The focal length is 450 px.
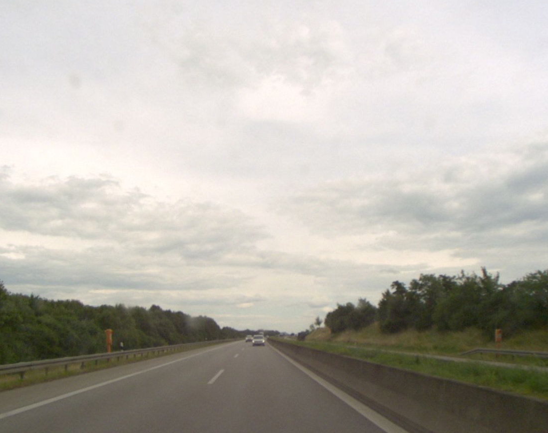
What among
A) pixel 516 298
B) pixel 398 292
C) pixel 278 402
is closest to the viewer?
pixel 278 402

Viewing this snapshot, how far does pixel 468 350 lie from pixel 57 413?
127ft

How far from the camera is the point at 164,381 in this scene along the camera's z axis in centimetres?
1560

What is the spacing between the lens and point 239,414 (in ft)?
29.0

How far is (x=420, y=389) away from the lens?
23.2ft

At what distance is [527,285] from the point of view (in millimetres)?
38071

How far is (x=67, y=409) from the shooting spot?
9.84 metres

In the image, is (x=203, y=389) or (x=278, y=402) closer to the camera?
(x=278, y=402)

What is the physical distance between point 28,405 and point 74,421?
3314mm

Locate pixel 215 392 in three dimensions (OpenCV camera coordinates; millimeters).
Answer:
(-1702, 5006, 12291)

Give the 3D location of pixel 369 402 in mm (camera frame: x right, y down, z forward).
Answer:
(2072, 4001, 9380)

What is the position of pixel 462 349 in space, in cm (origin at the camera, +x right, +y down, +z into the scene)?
(1742, 1225, 4155)

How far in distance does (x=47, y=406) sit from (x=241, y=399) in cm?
486

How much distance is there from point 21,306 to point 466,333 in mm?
57149

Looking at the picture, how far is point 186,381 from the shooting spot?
1541 cm

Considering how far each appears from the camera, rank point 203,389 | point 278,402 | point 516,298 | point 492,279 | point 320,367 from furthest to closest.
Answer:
point 492,279, point 516,298, point 320,367, point 203,389, point 278,402

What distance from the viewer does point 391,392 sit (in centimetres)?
838

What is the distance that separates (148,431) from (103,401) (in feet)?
14.7

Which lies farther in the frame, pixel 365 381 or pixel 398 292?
pixel 398 292

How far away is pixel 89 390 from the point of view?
43.4 feet

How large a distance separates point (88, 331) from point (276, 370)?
5571cm

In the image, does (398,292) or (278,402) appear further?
(398,292)

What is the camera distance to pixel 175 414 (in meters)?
8.86
